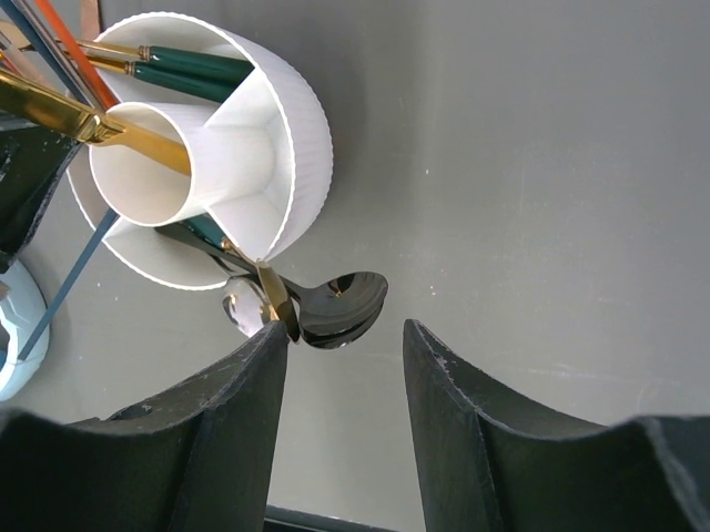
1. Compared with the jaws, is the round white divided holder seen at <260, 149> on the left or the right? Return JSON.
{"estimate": "left"}
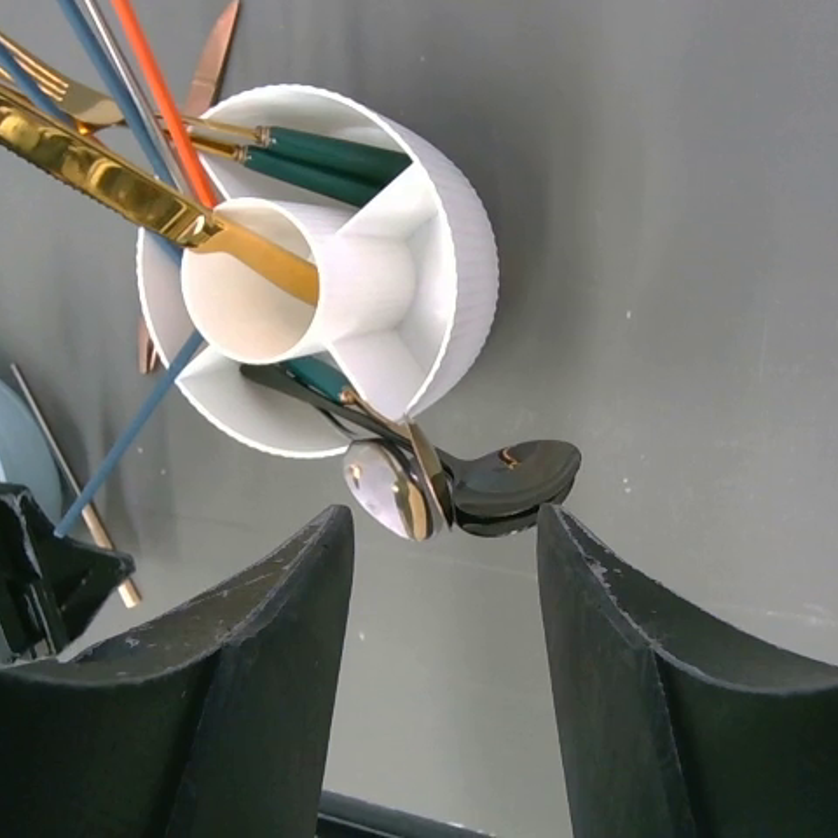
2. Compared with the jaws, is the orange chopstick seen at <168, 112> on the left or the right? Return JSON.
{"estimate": "left"}
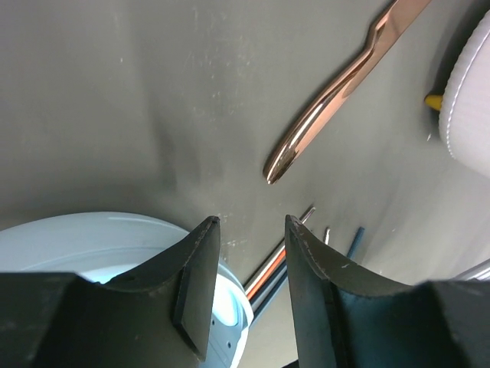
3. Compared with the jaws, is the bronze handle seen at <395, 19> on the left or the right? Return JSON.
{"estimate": "right"}
